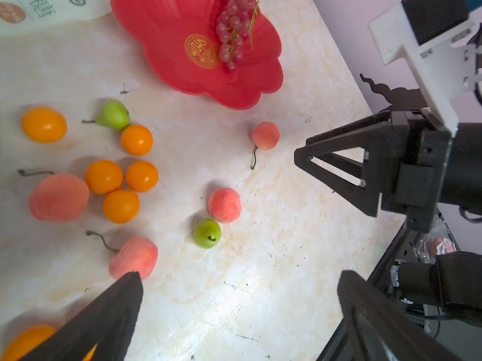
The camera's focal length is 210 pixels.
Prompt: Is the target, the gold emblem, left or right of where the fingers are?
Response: left

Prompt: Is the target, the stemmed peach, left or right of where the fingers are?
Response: left

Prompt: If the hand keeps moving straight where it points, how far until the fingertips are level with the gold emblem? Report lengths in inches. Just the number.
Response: 12.5

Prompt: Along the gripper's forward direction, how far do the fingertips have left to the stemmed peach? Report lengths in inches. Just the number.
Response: 2.8

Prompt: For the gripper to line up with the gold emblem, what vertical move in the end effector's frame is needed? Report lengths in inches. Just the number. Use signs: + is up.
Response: 3.6

